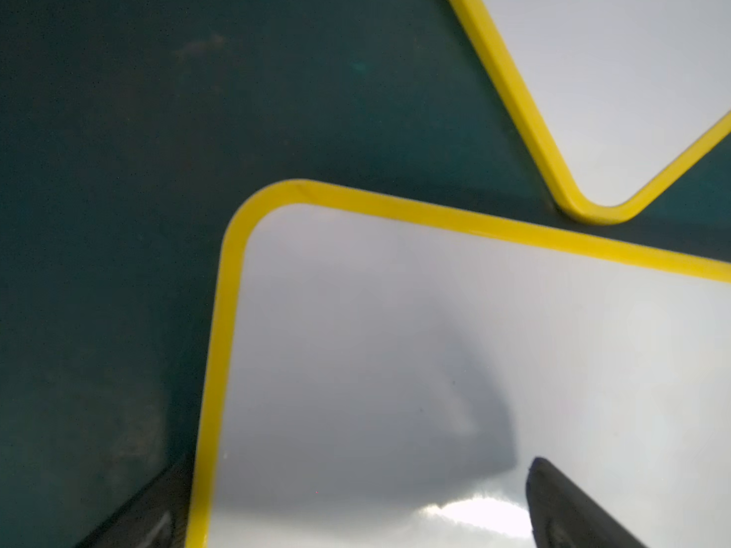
Q: What's the distance from the claw tips to the whiteboard at (433,344) in centimeters?
A: 4
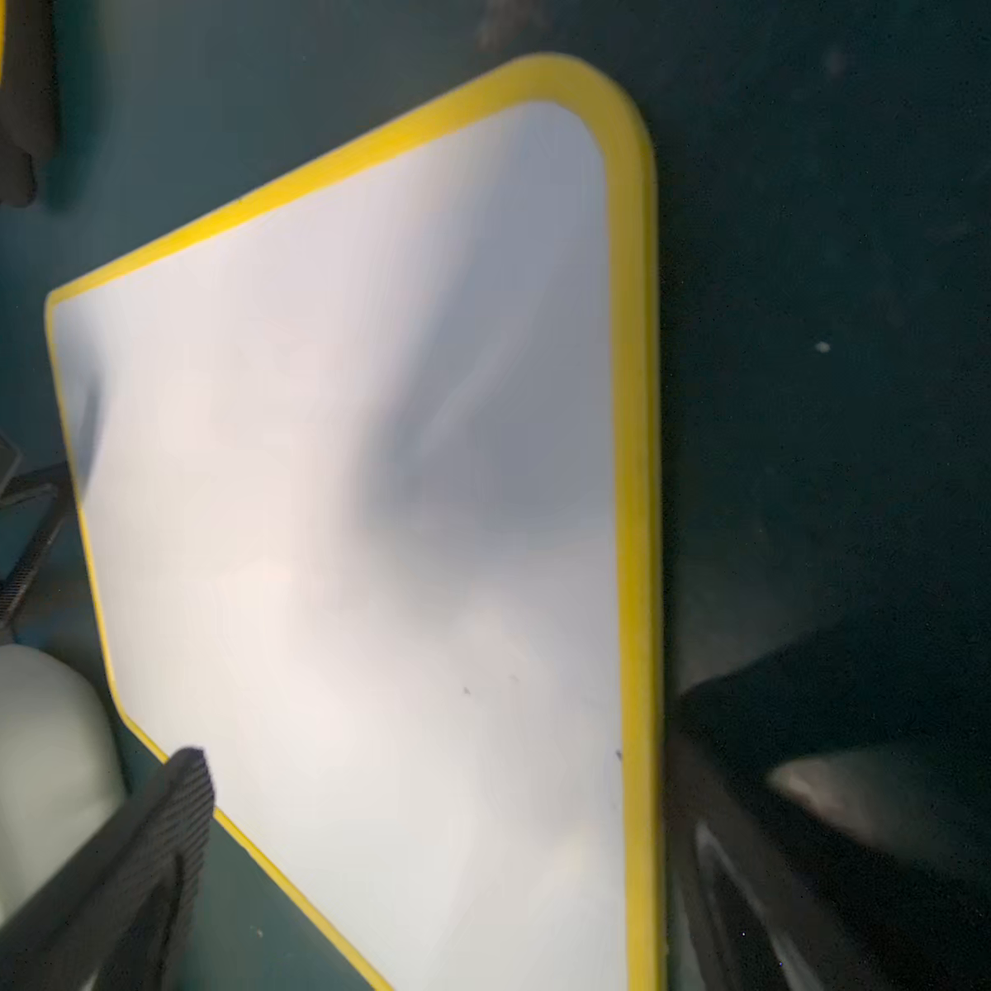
Q: What's the distance from the claw tips to the whiteboard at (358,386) in centimeters?
A: 8
